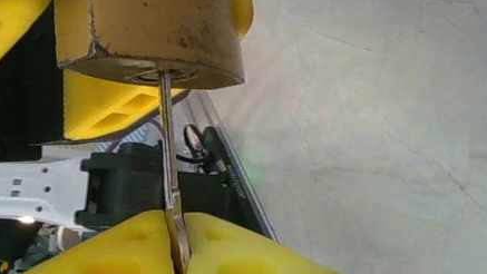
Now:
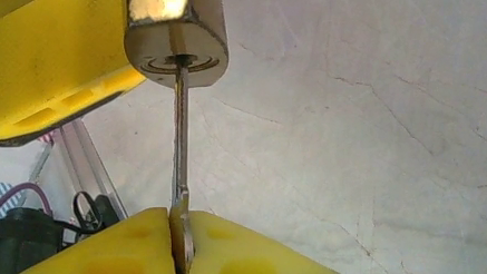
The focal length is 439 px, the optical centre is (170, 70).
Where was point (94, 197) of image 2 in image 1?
[202, 129]
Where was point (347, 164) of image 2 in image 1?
[442, 93]
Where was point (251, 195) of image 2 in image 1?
[343, 126]
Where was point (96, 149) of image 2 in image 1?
hidden
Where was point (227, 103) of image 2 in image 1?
[319, 31]
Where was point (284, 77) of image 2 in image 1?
[377, 0]
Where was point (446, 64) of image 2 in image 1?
out of view
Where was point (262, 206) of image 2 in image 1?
[354, 137]
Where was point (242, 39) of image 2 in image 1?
out of view
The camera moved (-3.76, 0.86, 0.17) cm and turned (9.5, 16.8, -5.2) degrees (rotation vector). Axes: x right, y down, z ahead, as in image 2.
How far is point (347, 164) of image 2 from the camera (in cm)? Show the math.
In image 1: (442, 93)
Lens distortion: small
With the camera's turn undone = (442, 93) rotated by (-9.5, -16.8, 5.2) degrees = (286, 177)
Disparity in x = 286 - 347 = -61 px
Pixels from centre = 286 - 170 = 116 px
Depth = (focal length · move right - pixels from centre · move ahead) / disparity = (439 · (-3.76) - 116 · 0.17) / (-61) = (-1650.64 - 19.72) / (-61) = -1670.36 / (-61) = 27.4 cm
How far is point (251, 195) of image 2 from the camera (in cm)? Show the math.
In image 1: (343, 126)
Lens distortion: small
With the camera's turn undone = (343, 126) rotated by (-9.5, -16.8, 5.2) degrees = (201, 206)
Disparity in x = 201 - 251 = -50 px
Pixels from centre = 201 - 170 = 31 px
Depth = (focal length · move right - pixels from centre · move ahead) / disparity = (439 · (-3.76) - 31 · 0.17) / (-50) = (-1650.64 - 5.27) / (-50) = -1655.91 / (-50) = 33.1 cm
